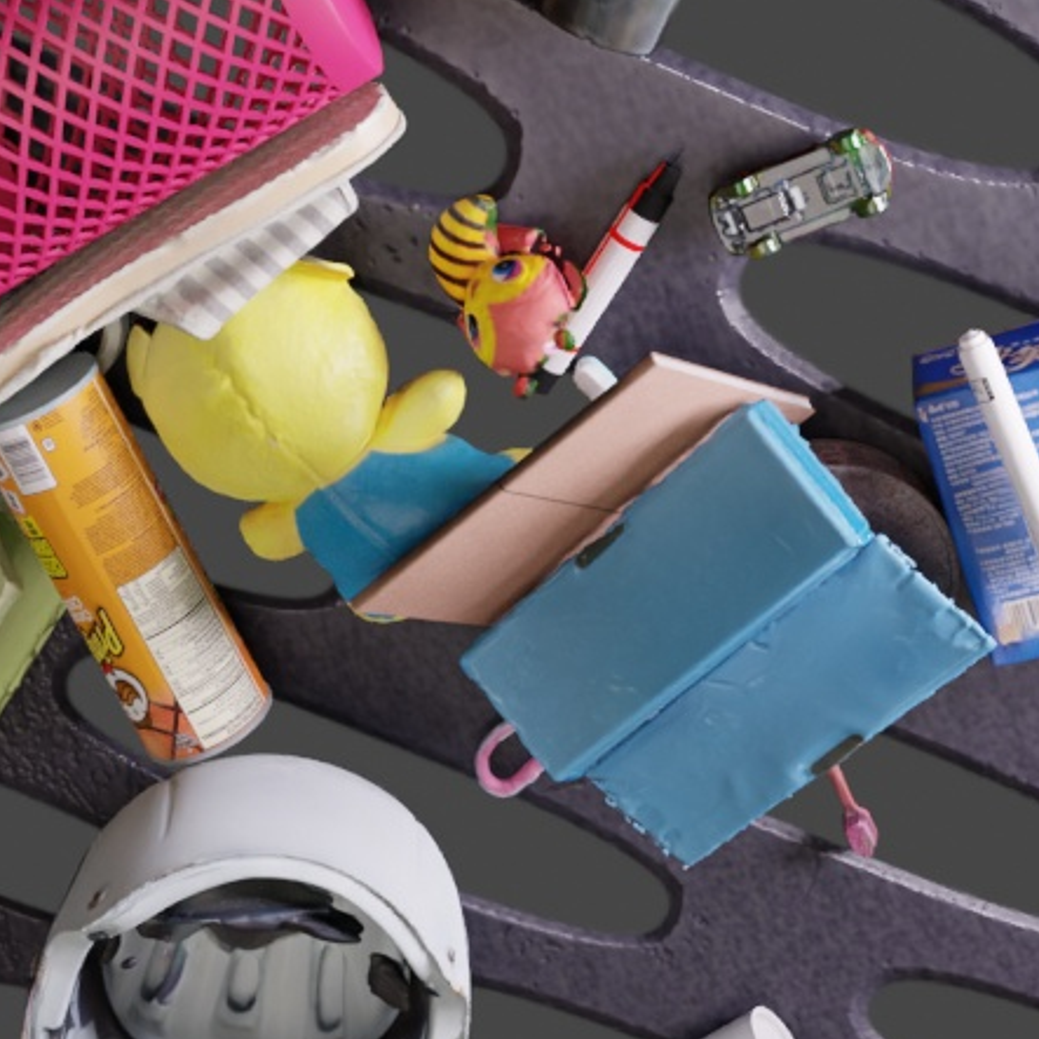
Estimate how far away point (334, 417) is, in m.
1.060
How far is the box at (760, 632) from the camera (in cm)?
108.0
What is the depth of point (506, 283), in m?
1.050
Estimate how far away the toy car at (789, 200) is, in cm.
105.0
